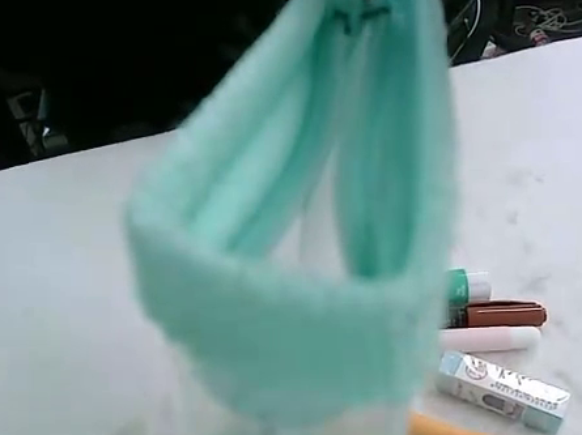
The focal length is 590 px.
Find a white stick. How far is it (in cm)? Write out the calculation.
Position in the image: (489, 338)
Endpoints: (440, 339), (540, 339)
Size in pixels = 540 - 440 = 100 px
True size ≈ 5.2 cm
Depth = focal length × true size / size in pixels = 590 × 5.2 / 100 = 30.7 cm
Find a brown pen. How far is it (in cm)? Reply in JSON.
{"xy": [500, 315], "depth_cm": 31.6}
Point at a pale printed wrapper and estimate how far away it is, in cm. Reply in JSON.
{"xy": [502, 391], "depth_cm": 27.3}
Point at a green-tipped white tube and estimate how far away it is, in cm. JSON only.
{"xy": [470, 285], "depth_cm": 32.6}
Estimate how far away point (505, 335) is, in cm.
31.1
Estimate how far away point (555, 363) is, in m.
0.30
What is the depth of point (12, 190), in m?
0.43
